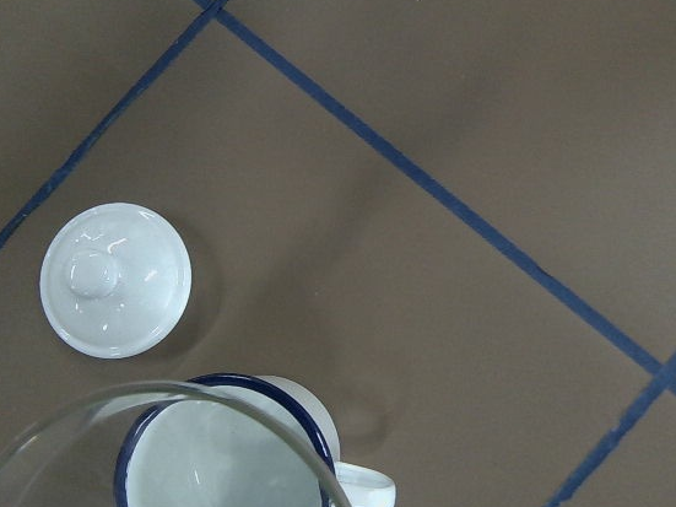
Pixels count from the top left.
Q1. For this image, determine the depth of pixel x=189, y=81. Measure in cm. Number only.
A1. 41.0

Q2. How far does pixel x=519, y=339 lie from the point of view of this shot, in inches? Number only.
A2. 13.9

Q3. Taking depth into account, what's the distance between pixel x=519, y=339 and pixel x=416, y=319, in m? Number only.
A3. 0.064

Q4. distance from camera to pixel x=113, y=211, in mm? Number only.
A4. 377

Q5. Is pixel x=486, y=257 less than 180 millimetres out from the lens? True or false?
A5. False

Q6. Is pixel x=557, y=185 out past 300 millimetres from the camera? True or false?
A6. True

